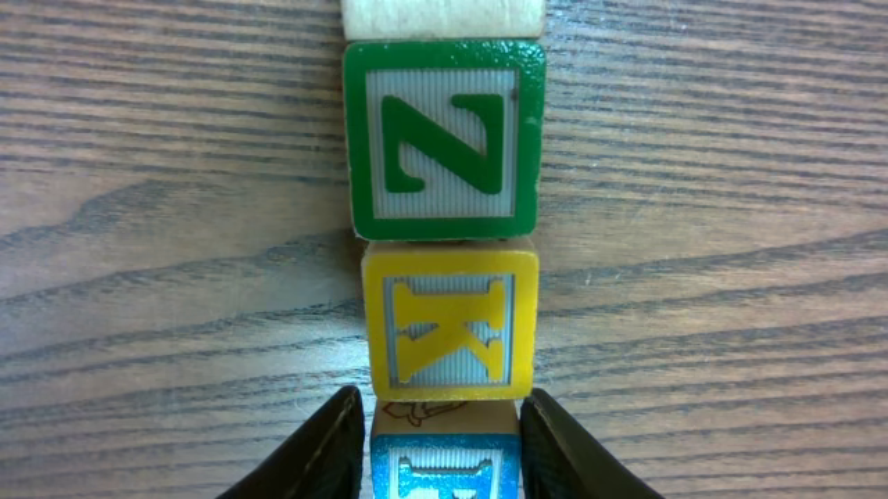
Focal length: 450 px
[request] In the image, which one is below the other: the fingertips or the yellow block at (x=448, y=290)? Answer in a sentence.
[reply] The fingertips appear below the yellow block at (x=448, y=290) in the image.
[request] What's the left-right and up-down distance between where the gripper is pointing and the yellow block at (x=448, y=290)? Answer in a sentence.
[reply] I'd say 0.2 cm right and 3.2 cm up.
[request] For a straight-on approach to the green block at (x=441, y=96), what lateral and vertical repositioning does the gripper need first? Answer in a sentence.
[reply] The offset is 0.0 cm right and 6.4 cm up.
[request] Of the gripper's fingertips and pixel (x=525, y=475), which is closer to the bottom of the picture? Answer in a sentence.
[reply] Pixel (x=525, y=475) is nearer the bottom of the picture than the gripper's fingertips.
